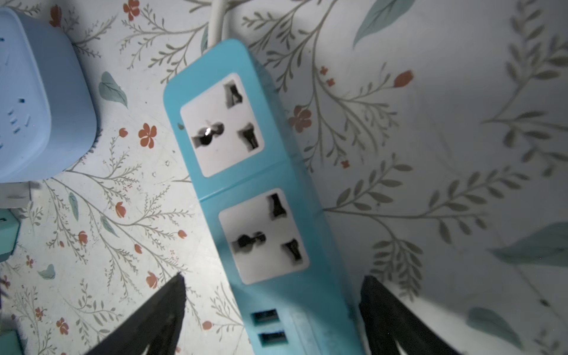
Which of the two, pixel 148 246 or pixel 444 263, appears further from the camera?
pixel 148 246

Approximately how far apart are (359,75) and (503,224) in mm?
88

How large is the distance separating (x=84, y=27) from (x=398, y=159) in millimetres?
232

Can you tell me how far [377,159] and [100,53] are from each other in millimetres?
202

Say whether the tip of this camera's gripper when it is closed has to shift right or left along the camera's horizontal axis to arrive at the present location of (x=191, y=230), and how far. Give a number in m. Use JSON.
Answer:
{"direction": "left", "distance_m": 0.055}

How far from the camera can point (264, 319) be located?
9.2cm

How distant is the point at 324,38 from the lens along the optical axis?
0.10 m

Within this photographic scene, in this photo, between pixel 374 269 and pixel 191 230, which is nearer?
pixel 374 269

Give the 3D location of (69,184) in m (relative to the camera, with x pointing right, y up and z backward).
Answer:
(-0.175, -0.009, -0.170)

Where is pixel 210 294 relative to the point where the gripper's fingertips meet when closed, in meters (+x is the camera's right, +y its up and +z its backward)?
(-0.042, -0.027, -0.040)

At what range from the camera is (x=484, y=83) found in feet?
0.28

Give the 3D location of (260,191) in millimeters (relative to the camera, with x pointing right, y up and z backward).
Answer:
(-6, -8, -88)

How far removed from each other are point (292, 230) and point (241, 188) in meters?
0.03

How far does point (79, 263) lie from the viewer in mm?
174

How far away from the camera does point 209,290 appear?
0.14 meters

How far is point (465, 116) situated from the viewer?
0.286 ft

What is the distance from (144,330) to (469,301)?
0.442ft

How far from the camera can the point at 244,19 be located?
113mm

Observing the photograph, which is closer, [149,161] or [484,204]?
[484,204]

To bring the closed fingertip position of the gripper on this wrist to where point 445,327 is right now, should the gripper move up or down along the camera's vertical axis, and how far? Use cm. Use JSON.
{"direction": "down", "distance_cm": 1.9}

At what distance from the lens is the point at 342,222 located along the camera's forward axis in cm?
10.6

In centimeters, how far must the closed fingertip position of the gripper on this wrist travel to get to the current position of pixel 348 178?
6.3

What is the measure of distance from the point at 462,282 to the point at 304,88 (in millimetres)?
116

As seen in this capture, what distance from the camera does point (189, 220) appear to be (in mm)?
136

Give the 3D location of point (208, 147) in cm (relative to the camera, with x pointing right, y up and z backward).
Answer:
(-3.1, 1.1, -9.3)
